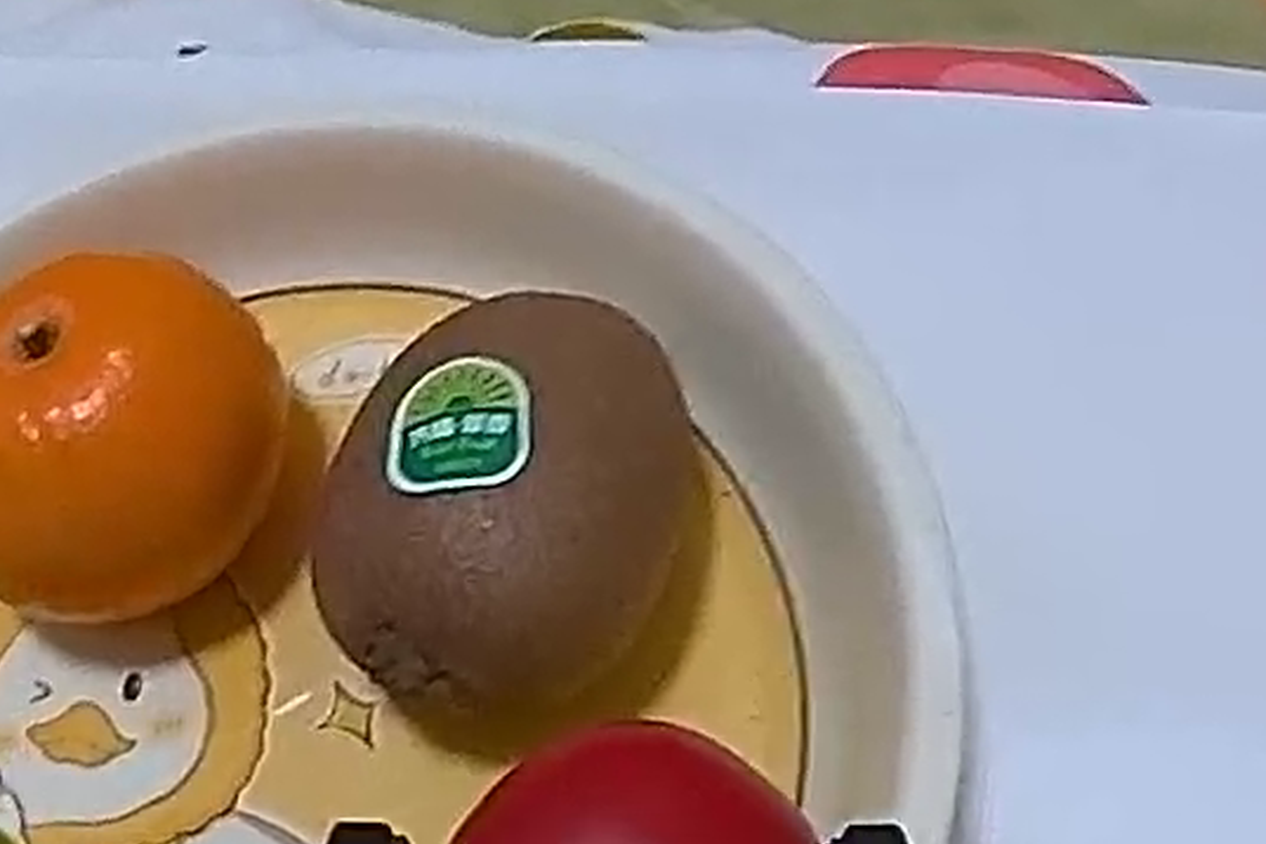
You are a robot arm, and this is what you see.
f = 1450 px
- What translation vector, in m, points from the camera to the kiwi? Axes: x right, y down, z forward.
= [-0.010, -0.001, 0.176]
